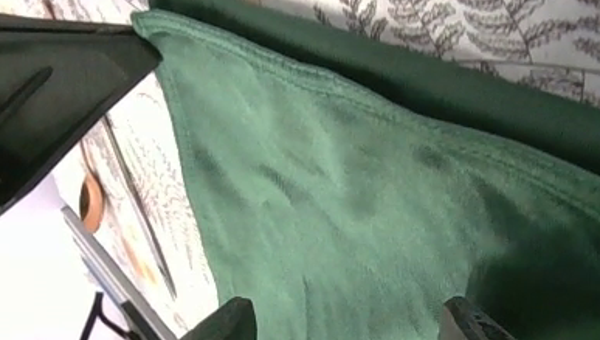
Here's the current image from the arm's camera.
**Question:** Is it the case that pixel column 501, row 256 is closer to the camera than pixel column 104, row 218? Answer in JSON.
**Answer:** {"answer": true}

**Question:** i need the depth for pixel column 517, row 89
In cm, please. Answer in JSON.
**Answer:** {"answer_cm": 12.8}

**Question:** How far off is pixel column 149, row 162 from whoever took this picture (cm)? Answer in JSON.
**Answer:** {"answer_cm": 39.1}

**Question:** Can you tell me whether pixel column 103, row 232 or pixel column 251, row 201 is closer to the camera? Answer in JSON.
**Answer:** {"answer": "pixel column 251, row 201"}

**Question:** Estimate how far pixel column 517, row 89 lies from pixel column 251, row 201 in the physical scene. In cm, please. Answer in JSON.
**Answer:** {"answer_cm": 13.6}

**Question:** How far is it from pixel column 220, row 159 over to pixel column 149, row 162 (cm)? Answer in JSON.
**Answer:** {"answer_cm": 15.1}

**Question:** Pixel column 220, row 159 — depth (cm)? Answer in JSON.
**Answer:** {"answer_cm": 25.1}

